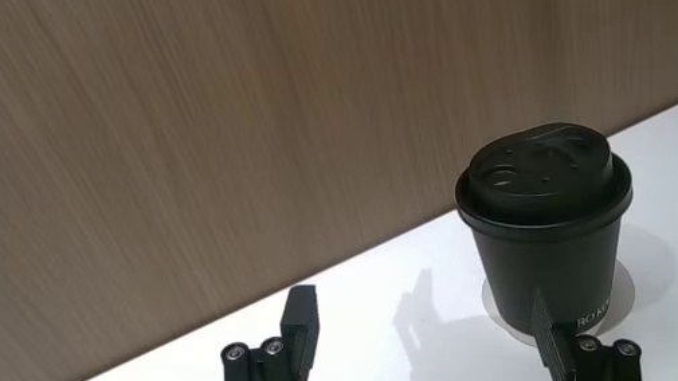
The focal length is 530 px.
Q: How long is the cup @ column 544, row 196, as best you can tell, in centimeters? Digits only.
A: 11.3
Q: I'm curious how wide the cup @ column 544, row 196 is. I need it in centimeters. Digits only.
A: 8.0
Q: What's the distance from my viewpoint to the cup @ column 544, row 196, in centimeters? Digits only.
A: 24.4
